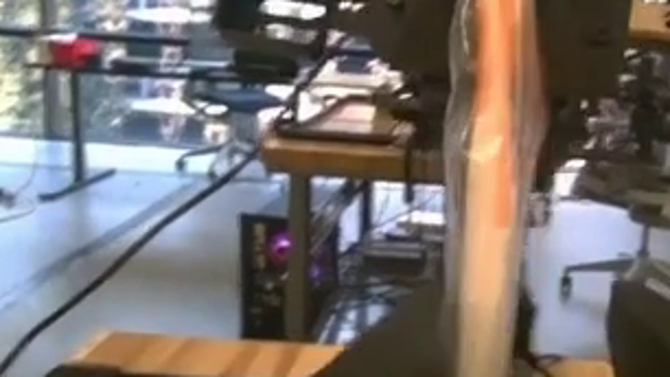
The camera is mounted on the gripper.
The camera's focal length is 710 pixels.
Of the point at 58,231 and the point at 152,369, which lies nearer to the camera?
point at 152,369

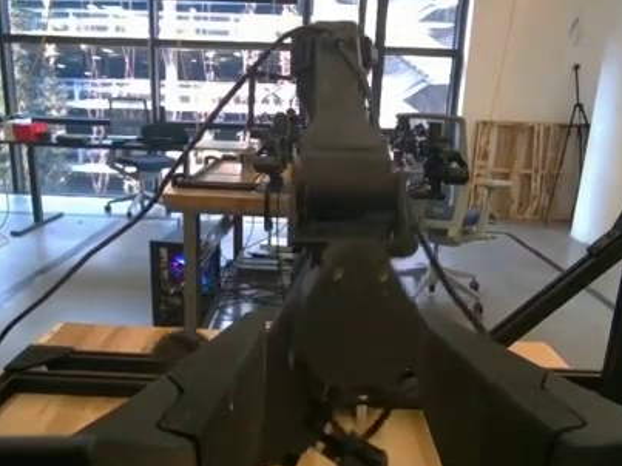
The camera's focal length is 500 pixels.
Of the point at 437,20 and the point at 428,179, which lies nearer to the camera?
point at 428,179

